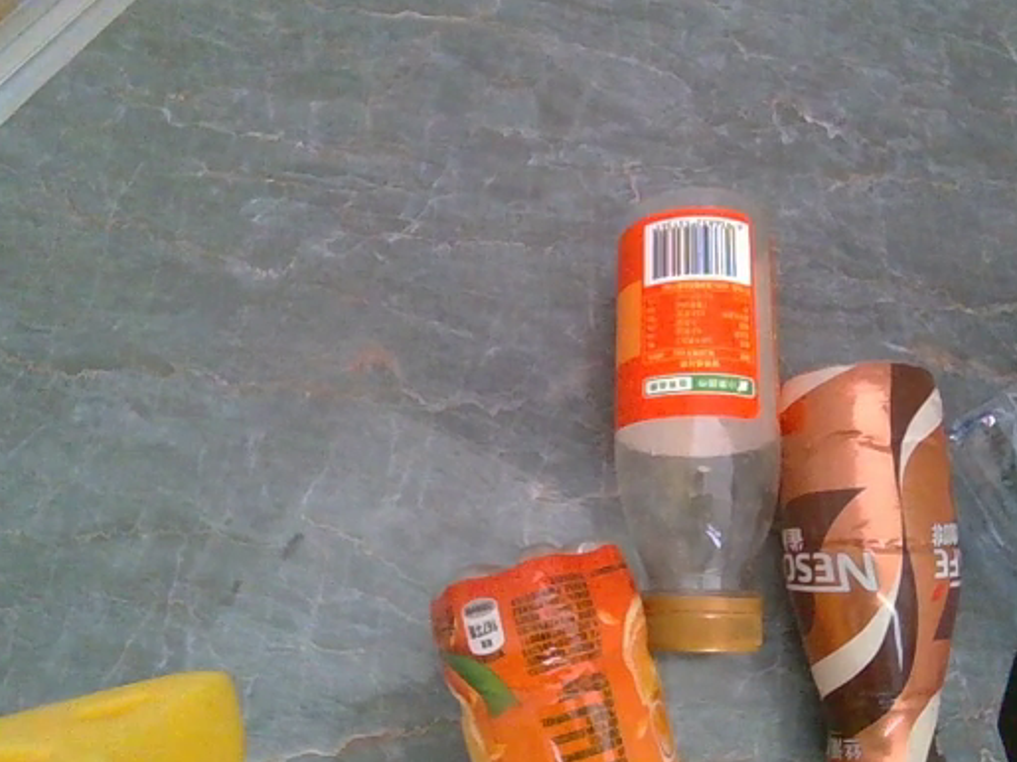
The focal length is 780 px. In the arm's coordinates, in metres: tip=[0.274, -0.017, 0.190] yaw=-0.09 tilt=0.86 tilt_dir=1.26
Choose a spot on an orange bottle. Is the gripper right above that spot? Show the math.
Orange bottle: pixel (569, 719)
Where the gripper would land: (512, 703)
Gap right in the picture ~ 0.015 m
Gap up in the picture ~ -0.004 m
Picture right, in the arm's axes = (cos(yaw), sin(yaw)) = (cos(-0.09), sin(-0.09)) = (0.996, -0.090)
Picture up, in the arm's axes = (-sin(yaw), cos(yaw)) = (0.090, 0.996)
Move = gap right * picture right + gap up * picture up = 0.015 * (0.996, -0.090) + (-0.004) * (0.090, 0.996) = (0.015, -0.005) m
Goal = tip + move = (0.274, -0.017) + (0.015, -0.005) = (0.289, -0.022) m
Distance to move = sqrt(0.015**2 + (-0.005)**2) = 0.016 m
Lined up (within 0.02 m)? 0.016 < 0.02, so yes
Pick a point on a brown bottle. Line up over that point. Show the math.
Brown bottle: pixel (869, 581)
Where the gripper would land: (512, 703)
Gap right in the picture ~ 0.112 m
Gap up in the picture ~ 0.035 m
Picture right, in the arm's axes = (cos(yaw), sin(yaw)) = (cos(-0.09), sin(-0.09)) = (0.996, -0.090)
Picture up, in the arm's axes = (-sin(yaw), cos(yaw)) = (0.090, 0.996)
Move = gap right * picture right + gap up * picture up = 0.112 * (0.996, -0.090) + 0.035 * (0.090, 0.996) = (0.115, 0.025) m
Goal = tip + move = (0.274, -0.017) + (0.115, 0.025) = (0.389, 0.008) m
Distance to move = sqrt(0.115**2 + 0.025**2) = 0.118 m
Lined up already (within 0.02 m)? 0.118 >= 0.02, so no
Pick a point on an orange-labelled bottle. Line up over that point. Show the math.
Orange-labelled bottle: pixel (692, 423)
Where the gripper would land: (512, 703)
Gap right in the picture ~ 0.055 m
Gap up in the picture ~ 0.084 m
Picture right, in the arm's axes = (cos(yaw), sin(yaw)) = (cos(-0.09), sin(-0.09)) = (0.996, -0.090)
Picture up, in the arm's axes = (-sin(yaw), cos(yaw)) = (0.090, 0.996)
Move = gap right * picture right + gap up * picture up = 0.055 * (0.996, -0.090) + 0.084 * (0.090, 0.996) = (0.062, 0.079) m
Goal = tip + move = (0.274, -0.017) + (0.062, 0.079) = (0.336, 0.062) m
Distance to move = sqrt(0.062**2 + 0.079**2) = 0.100 m
Lined up already (within 0.02 m)? 0.100 >= 0.02, so no
